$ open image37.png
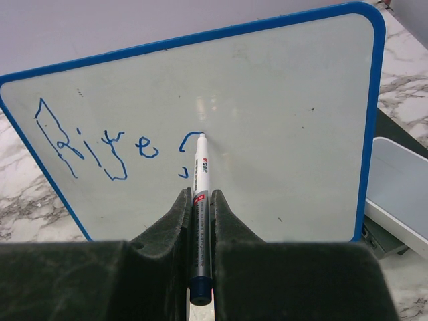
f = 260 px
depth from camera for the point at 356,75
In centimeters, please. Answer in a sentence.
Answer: The camera is separated from the point at 356,75 by 16.6 cm.
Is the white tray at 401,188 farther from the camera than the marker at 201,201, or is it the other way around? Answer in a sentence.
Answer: In terms of distance to the camera, between the white tray at 401,188 and the marker at 201,201 the larger belongs to the white tray.
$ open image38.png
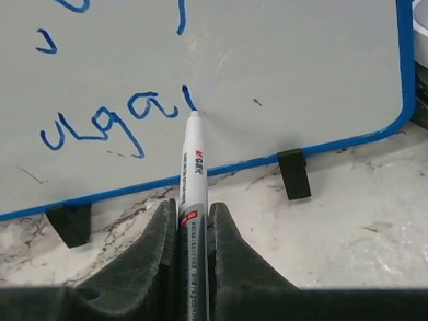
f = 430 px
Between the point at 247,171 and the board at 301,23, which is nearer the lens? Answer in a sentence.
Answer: The board at 301,23 and the point at 247,171 differ in depth, and the closer of them is the board at 301,23.
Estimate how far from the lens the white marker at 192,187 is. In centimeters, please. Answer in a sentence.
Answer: By my estimate, the white marker at 192,187 is 15.1 cm from the camera.
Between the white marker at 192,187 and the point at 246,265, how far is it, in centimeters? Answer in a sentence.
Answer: Taking depth into account, the point at 246,265 and the white marker at 192,187 are 6.2 cm apart.
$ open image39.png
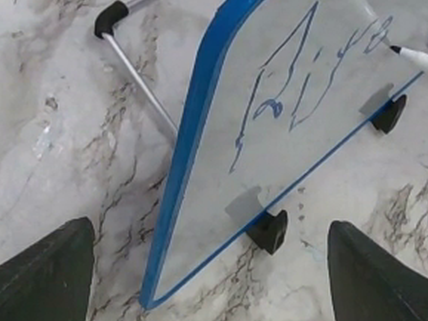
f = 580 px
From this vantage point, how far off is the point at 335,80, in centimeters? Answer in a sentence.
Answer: Relative to the camera, the point at 335,80 sits at a depth of 24.8 cm.
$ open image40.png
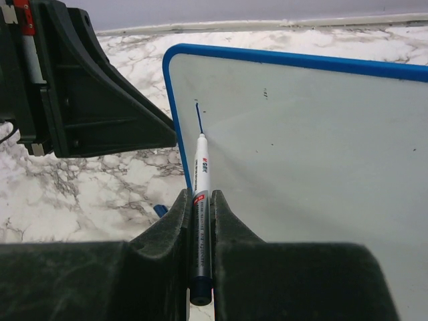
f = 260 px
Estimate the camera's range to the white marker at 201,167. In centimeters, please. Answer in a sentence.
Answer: The z-distance from the camera to the white marker at 201,167 is 16.3 cm.
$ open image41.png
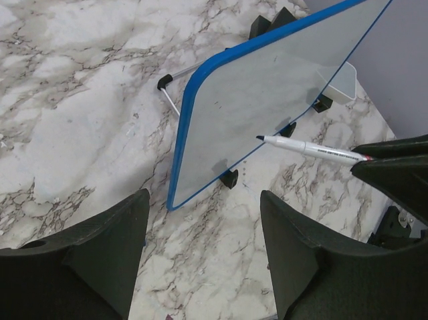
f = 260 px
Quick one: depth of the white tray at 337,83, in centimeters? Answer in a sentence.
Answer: From the viewpoint of this photo, the white tray at 337,83 is 42.2 cm away.
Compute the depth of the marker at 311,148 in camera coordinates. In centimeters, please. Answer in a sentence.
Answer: Measured from the camera, the marker at 311,148 is 18.3 cm away.
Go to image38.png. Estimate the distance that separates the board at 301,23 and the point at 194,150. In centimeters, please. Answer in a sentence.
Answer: The segment joining the board at 301,23 and the point at 194,150 has a length of 6.7 cm.
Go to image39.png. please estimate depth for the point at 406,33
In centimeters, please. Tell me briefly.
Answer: The point at 406,33 is at a depth of 28.8 cm.
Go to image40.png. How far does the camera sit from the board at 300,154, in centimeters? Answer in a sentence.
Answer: By my estimate, the board at 300,154 is 16.8 cm from the camera.
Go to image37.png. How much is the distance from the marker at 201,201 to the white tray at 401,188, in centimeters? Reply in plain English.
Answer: Straight-line distance, the marker at 201,201 to the white tray at 401,188: 19.1 cm.
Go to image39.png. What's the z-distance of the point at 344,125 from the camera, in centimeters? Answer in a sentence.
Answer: The range from the camera to the point at 344,125 is 34.7 cm.
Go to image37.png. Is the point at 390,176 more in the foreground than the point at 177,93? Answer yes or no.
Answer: no
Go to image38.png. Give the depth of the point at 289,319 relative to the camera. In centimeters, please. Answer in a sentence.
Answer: Along the camera's viewing axis, the point at 289,319 is 3.3 cm out.
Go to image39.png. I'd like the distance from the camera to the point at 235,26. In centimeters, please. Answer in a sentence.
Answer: The range from the camera to the point at 235,26 is 13.3 cm.
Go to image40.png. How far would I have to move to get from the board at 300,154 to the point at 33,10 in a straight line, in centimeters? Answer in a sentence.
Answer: A straight line from the board at 300,154 to the point at 33,10 would be 18.0 cm long.
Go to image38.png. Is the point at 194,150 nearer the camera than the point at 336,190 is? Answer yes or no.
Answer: yes
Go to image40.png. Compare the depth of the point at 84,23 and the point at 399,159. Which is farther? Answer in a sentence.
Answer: Given the point at 84,23 and the point at 399,159, the farther one from the lens is the point at 84,23.
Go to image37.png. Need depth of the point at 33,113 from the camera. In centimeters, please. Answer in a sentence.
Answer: By my estimate, the point at 33,113 is 22.5 cm from the camera.
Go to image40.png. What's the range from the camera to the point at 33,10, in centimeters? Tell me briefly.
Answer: The depth at the point at 33,10 is 14.9 cm.
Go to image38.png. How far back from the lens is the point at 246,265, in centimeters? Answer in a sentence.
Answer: From the lens, the point at 246,265 is about 9.2 cm away.
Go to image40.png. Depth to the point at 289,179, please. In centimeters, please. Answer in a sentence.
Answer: The point at 289,179 has a depth from the camera of 18.6 cm.
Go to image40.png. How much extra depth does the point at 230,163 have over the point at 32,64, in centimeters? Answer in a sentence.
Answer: The point at 230,163 is more remote from the camera than the point at 32,64 by 4.8 cm.
